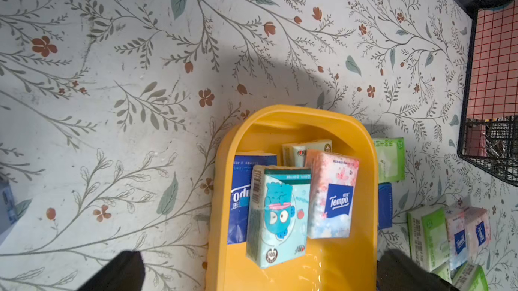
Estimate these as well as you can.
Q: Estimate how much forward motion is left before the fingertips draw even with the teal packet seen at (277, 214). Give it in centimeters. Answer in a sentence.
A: Projected onto the approach axis, the distance from the fingertips to the teal packet seen at (277, 214) comes to 8.8 cm.
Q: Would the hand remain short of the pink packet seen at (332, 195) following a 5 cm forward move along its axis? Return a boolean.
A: true
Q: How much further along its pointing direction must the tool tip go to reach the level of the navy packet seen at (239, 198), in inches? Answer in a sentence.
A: The navy packet seen at (239, 198) lies ahead of the gripper tips, along the gripper axis, by 4.0 in.
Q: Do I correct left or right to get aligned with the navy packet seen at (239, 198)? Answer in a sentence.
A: The side of the gripper that the navy packet seen at (239, 198) is on is the left.
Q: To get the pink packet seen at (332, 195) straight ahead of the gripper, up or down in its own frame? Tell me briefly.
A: It's down in the gripper's frame.
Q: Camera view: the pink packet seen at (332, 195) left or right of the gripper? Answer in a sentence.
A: With the gripper as reference, the pink packet seen at (332, 195) sits to the right.
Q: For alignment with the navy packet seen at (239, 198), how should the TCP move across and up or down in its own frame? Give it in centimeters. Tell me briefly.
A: Go 1.4 cm to the left and 6.5 cm down.
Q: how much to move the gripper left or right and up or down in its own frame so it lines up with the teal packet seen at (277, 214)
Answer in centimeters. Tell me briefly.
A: It's 1.7 cm to the right and 6.8 cm down.
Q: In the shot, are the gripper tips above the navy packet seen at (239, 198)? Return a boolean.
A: False.
